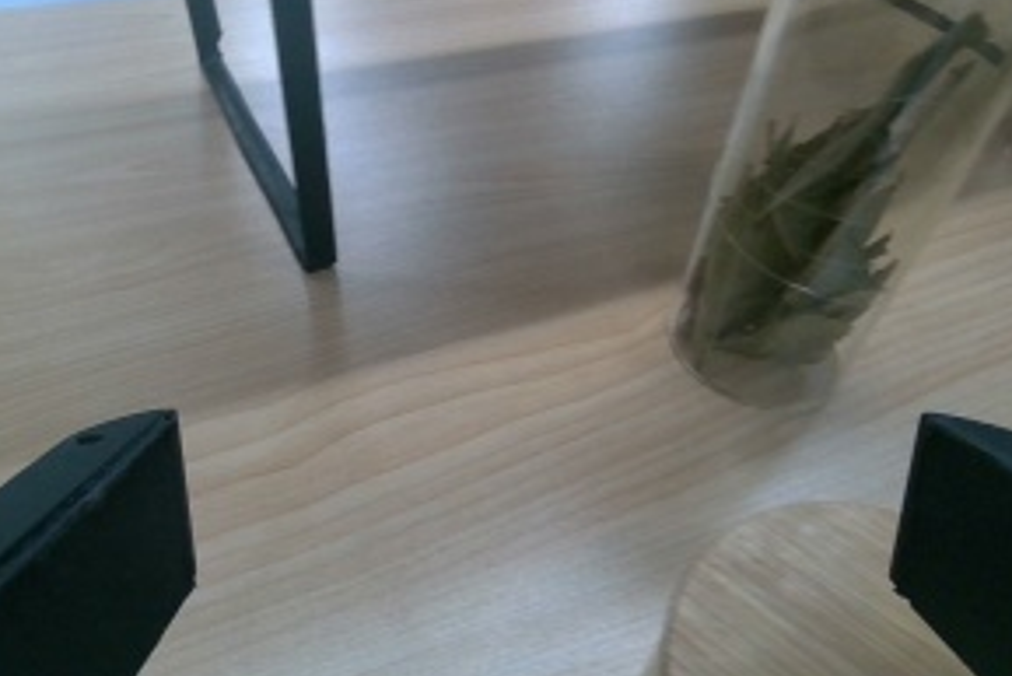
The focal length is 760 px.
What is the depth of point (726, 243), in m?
0.234
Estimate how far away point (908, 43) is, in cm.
17.2
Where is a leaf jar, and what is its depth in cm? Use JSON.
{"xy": [891, 64], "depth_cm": 17.6}
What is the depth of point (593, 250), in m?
0.315
